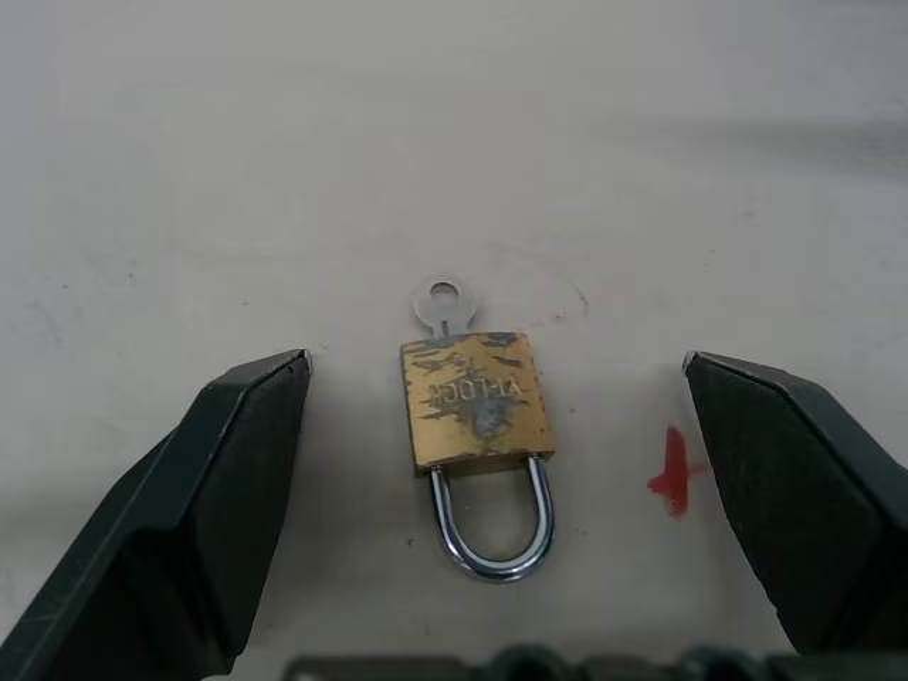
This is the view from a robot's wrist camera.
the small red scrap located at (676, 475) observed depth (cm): 10.1
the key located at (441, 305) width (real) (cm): 2.3
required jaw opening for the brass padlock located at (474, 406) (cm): 2.3
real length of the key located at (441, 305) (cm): 5.7
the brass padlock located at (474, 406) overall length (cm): 5.7
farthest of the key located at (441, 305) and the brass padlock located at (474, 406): key
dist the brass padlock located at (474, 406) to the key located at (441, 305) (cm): 2.8
